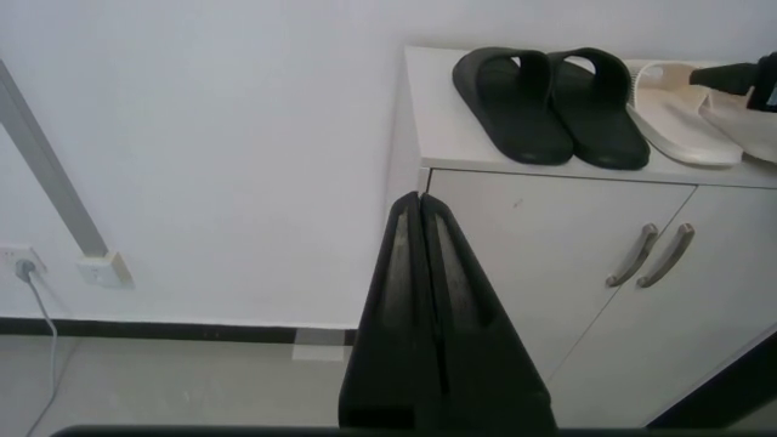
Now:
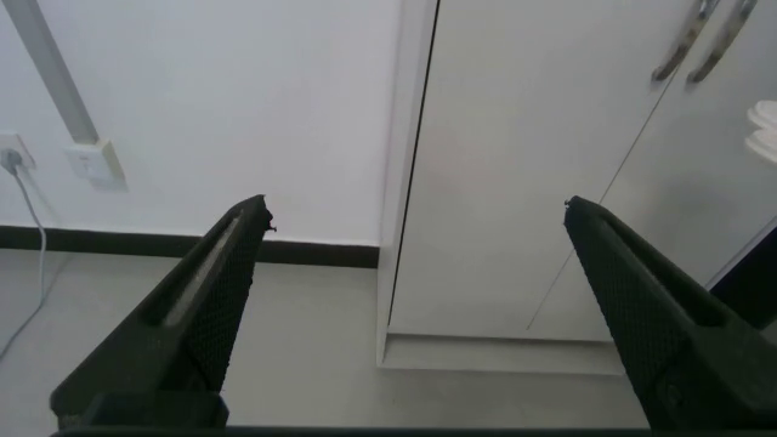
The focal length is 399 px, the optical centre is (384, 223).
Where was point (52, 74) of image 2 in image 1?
[65, 207]
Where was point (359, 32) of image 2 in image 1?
[351, 170]
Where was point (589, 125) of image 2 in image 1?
[553, 312]
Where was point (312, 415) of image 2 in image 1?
out of view
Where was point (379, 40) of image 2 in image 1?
[369, 177]
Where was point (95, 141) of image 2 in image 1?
[104, 254]
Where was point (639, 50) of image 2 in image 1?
[594, 270]
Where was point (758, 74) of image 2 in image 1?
[696, 279]
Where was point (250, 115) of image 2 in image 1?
[250, 232]
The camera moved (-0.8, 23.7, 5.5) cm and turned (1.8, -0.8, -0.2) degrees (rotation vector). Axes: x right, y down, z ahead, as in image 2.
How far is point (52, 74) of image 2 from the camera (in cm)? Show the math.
Match in image 1: (65, 207)
Lens distortion: small
Without the rotation = (65, 207) rotated by (-1.8, 0.8, 0.2) degrees = (74, 219)
Shift in y = 219 - 74 = 145 px
Pixels from centre = 219 - 223 = -4 px
Depth = (focal length * move down - pixels from centre * move ahead) / shift = (399 * 23.7 - (-4) * 5.5) / 145 = (9456.3 - (-22)) / 145 = 9478.3 / 145 = 65.4 cm
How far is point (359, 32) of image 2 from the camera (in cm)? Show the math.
Match in image 1: (351, 170)
Lens distortion: small
Without the rotation = (351, 170) rotated by (-1.8, 0.8, 0.2) degrees = (357, 183)
Shift in y = 183 - 32 = 151 px
Pixels from centre = 183 - 223 = -40 px
Depth = (focal length * move down - pixels from centre * move ahead) / shift = (399 * 23.7 - (-40) * 5.5) / 151 = (9456.3 - (-220)) / 151 = 9676.3 / 151 = 64.1 cm
